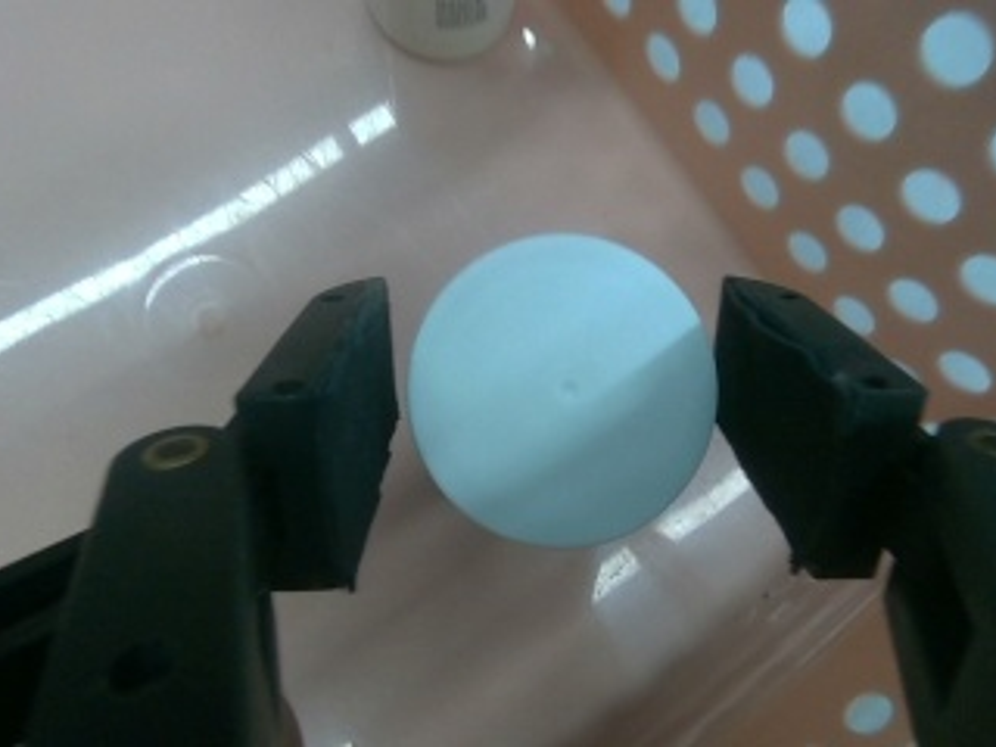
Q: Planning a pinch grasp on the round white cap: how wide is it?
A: I'd say 0.038 m.
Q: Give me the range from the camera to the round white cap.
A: About 0.086 m.
